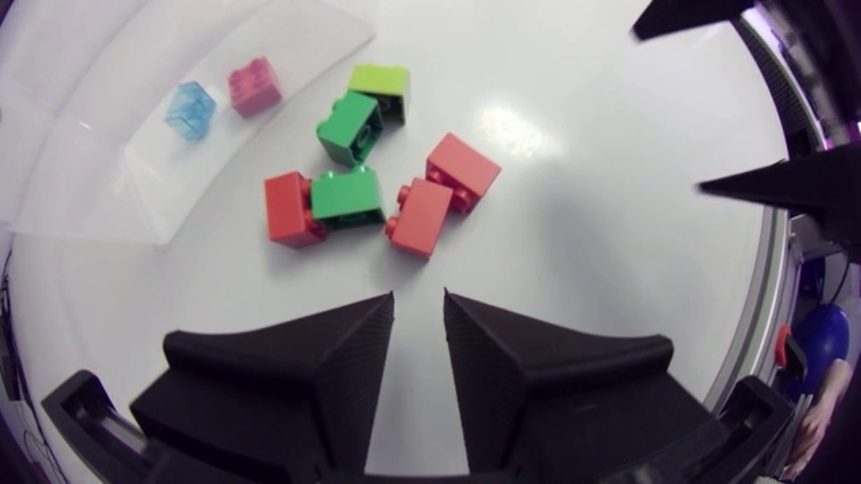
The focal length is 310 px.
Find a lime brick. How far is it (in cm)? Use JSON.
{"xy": [378, 81], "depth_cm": 15.2}
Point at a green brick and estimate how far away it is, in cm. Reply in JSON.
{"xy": [345, 194], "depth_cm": 13.7}
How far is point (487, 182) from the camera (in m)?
0.138
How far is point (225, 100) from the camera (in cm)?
18.6
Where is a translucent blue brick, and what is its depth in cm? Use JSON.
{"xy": [193, 105], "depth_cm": 16.1}
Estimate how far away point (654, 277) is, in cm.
15.6
